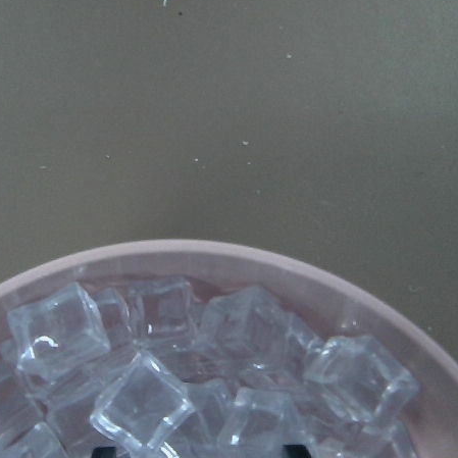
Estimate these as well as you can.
(1) To get the ice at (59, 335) onto the round pink bowl at (447, 419), is the required image direction down or up?
Solution: down
(2) Considering the gripper fingers open to 0.05 meters, is the ice too wide to fit between them? True or false?
Solution: false
(3) Taking the round pink bowl at (447, 419) as the fixed target, in which direction, right or left, must the ice travel within the frame?
Solution: right
